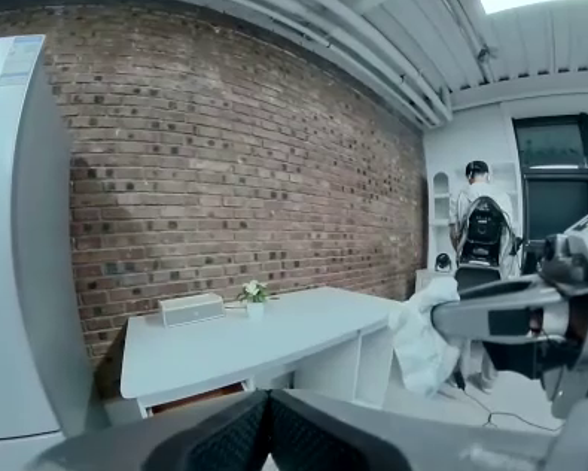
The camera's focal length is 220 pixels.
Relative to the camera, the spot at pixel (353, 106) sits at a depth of 1.82 metres.
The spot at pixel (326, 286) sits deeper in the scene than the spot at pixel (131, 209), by 0.68 metres.
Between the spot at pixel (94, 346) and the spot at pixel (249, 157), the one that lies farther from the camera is the spot at pixel (249, 157).
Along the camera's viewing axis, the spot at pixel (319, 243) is 1.50 metres out.
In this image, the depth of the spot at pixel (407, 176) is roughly 2.37 metres.
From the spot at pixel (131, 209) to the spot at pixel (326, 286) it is 1.23 metres.
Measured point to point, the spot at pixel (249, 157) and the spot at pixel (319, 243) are 0.70 metres apart.
